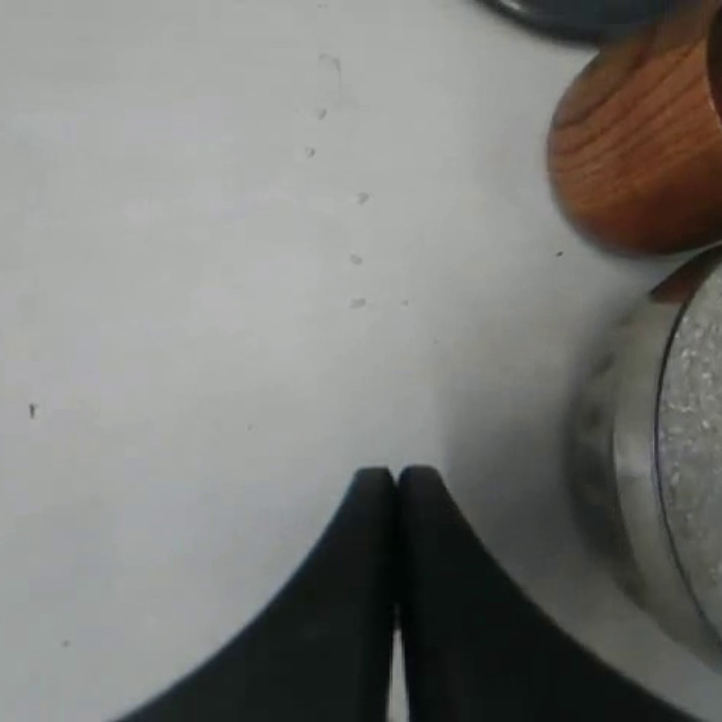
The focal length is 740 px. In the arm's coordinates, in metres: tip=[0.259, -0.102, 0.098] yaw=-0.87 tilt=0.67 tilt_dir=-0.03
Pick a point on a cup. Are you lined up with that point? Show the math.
Cup: at (656, 149)
Where the gripper would land if lowered vertically: (223, 478)
Offset right in the image ≈ 0.111 m
Offset up in the image ≈ 0.096 m
Image right, in the arm's axes = (cos(yaw), sin(yaw)) = (cos(-0.87), sin(-0.87)) = (0.645, -0.764)
Image up, in the arm's axes = (-sin(yaw), cos(yaw)) = (0.764, 0.645)
Move = offset right × image right + offset up × image up = 0.111 × (0.645, -0.764) + 0.096 × (0.764, 0.645) = (0.145, -0.023) m
Goal = tip + move = (0.259, -0.102) + (0.145, -0.023) = (0.404, -0.125) m
Distance to move = √(0.145² + (-0.023)²) = 0.147 m
Lined up (within 0.02 m)? 0.147 ≥ 0.02, so no
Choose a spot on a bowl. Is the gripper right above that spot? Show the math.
Bowl: at (608, 453)
Where the gripper would land if lowered vertically: (223, 478)
Offset right in the image ≈ 0.097 m
Offset up in the image ≈ 0.007 m
Image right, in the arm's axes = (cos(yaw), sin(yaw)) = (cos(-0.87), sin(-0.87)) = (0.645, -0.764)
Image up, in the arm's axes = (-sin(yaw), cos(yaw)) = (0.764, 0.645)
Move = offset right × image right + offset up × image up = 0.097 × (0.645, -0.764) + 0.007 × (0.764, 0.645) = (0.068, -0.070) m
Goal = tip + move = (0.259, -0.102) + (0.068, -0.070) = (0.327, -0.172) m
Distance to move = √(0.068² + (-0.070)²) = 0.098 m
Lined up (within 0.02 m)? 0.098 ≥ 0.02, so no
